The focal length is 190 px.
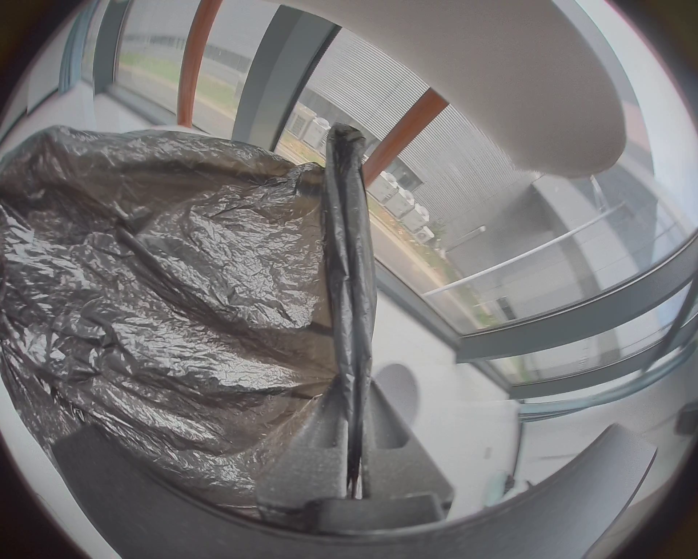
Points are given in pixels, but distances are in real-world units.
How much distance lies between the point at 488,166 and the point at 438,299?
58.8 centimetres

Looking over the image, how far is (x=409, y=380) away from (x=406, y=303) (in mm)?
397

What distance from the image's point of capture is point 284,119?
1.492 ft

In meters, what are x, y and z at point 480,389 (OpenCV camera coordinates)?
(1.018, 0.836, 1.144)

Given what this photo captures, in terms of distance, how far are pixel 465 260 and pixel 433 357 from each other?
0.579 metres

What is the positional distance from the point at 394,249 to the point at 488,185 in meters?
0.388

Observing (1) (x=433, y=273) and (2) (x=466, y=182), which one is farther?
(1) (x=433, y=273)

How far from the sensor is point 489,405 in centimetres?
116.9

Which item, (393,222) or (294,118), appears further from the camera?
(393,222)

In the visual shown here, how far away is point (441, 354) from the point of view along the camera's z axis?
0.971 metres

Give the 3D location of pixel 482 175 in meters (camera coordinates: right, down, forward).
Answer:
(0.395, -0.306, 0.439)

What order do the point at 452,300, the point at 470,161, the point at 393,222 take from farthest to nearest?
the point at 452,300 > the point at 393,222 > the point at 470,161

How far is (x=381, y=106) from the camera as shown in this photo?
363 mm

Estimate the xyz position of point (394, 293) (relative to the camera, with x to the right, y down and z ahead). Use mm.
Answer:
(210, 60, 831)

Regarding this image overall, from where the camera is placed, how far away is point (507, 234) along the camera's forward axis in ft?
1.660

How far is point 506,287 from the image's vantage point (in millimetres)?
662

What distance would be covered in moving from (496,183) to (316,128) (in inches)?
21.80

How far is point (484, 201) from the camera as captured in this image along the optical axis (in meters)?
0.485

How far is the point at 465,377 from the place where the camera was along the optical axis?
105.4 cm

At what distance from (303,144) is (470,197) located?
0.543m

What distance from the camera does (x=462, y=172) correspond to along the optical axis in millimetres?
458

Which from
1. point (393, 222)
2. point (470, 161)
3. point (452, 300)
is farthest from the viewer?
point (452, 300)

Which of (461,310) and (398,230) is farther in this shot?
(461,310)
